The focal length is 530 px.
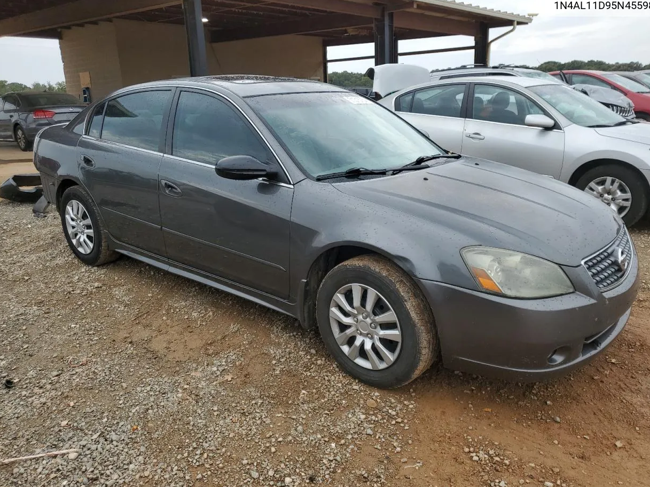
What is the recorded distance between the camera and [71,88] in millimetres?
18185

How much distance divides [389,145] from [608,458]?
2.21m

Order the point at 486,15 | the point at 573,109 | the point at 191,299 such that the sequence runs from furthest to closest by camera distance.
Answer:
the point at 486,15 → the point at 573,109 → the point at 191,299

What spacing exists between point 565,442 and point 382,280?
1.11 meters

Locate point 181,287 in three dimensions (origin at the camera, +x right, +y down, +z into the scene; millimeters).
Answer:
(-1147, 351, 4231)

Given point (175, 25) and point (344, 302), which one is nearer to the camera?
point (344, 302)

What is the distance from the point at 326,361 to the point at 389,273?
0.79 metres

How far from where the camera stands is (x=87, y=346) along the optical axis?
132 inches

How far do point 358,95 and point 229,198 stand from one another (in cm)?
151

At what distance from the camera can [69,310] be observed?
3882 millimetres

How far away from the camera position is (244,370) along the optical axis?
303 cm

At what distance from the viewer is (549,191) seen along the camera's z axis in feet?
10.4

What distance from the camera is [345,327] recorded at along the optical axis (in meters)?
2.87

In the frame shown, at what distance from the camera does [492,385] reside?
283cm

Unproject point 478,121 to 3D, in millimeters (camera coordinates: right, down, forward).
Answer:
(1814, -1435, 6191)

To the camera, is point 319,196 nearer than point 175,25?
Yes

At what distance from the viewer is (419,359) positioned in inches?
101

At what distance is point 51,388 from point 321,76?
70.0 feet

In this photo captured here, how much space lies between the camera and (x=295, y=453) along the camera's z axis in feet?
7.75

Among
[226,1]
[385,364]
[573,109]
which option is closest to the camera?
[385,364]

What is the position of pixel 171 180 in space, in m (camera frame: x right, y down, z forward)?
(-1.03, -0.43, 3.55)

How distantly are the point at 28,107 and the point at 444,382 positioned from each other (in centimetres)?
1311

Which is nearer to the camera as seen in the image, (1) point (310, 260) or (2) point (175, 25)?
(1) point (310, 260)
